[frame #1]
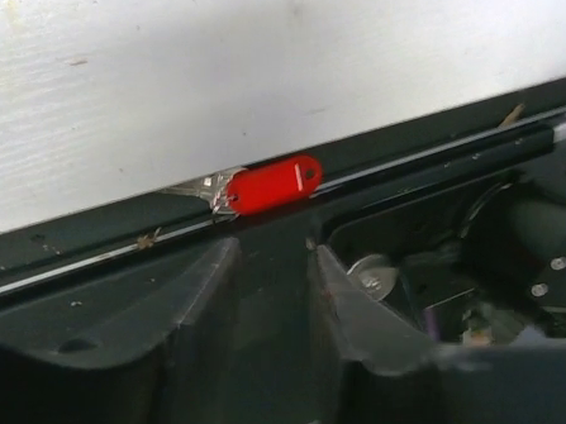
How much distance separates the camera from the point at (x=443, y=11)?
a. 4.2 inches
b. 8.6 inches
b. 8.6 inches
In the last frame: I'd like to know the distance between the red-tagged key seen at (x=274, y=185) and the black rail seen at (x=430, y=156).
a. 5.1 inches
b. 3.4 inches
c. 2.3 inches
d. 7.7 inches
b. 3.4 inches
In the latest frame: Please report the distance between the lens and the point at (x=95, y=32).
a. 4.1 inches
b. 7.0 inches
b. 7.0 inches
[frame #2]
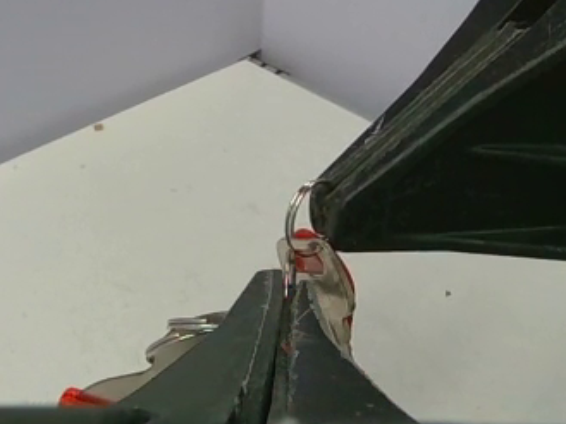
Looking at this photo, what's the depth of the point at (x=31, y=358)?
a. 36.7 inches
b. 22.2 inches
b. 22.2 inches
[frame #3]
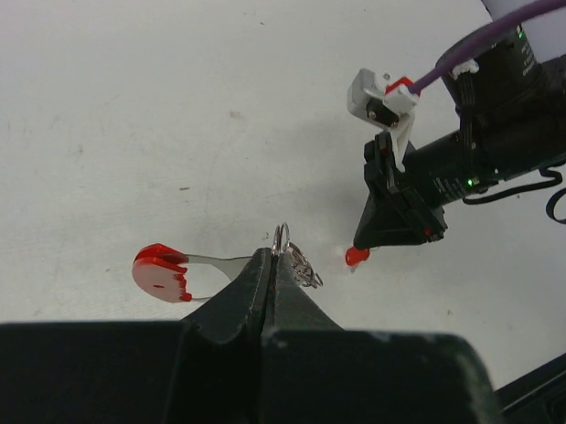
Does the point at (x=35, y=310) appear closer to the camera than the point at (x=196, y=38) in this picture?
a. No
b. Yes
b. Yes
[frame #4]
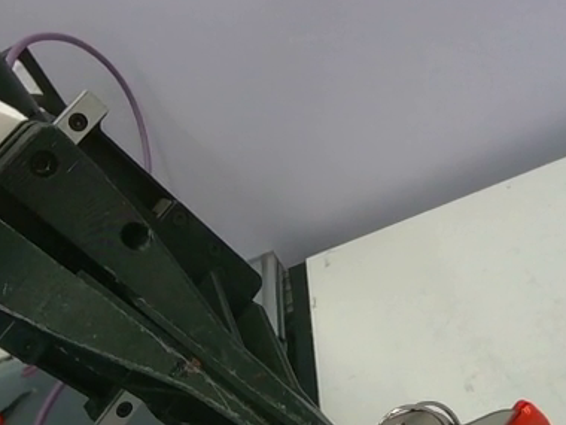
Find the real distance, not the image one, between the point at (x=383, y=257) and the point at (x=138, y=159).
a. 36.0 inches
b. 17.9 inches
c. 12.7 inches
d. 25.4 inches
c. 12.7 inches
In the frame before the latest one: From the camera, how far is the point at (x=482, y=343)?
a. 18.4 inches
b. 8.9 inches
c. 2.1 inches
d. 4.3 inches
a. 18.4 inches
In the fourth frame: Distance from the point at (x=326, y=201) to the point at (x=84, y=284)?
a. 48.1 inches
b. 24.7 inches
b. 24.7 inches
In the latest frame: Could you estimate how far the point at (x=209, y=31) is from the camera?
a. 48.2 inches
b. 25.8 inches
b. 25.8 inches
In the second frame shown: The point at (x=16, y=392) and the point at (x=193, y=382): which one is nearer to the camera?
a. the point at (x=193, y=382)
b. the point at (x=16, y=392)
a. the point at (x=193, y=382)
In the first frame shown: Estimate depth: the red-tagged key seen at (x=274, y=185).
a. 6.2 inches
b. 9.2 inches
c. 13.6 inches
b. 9.2 inches
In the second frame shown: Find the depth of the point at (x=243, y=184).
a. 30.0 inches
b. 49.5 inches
a. 30.0 inches
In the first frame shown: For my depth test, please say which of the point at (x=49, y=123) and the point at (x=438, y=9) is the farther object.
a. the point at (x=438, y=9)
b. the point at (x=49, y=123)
a. the point at (x=438, y=9)
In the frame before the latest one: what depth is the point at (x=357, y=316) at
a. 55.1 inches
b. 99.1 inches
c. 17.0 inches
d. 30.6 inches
c. 17.0 inches
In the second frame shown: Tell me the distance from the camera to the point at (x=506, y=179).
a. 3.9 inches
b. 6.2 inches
b. 6.2 inches
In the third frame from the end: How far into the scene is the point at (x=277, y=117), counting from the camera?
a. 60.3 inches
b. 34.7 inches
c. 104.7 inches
b. 34.7 inches
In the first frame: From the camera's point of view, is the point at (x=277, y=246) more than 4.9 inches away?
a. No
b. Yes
b. Yes
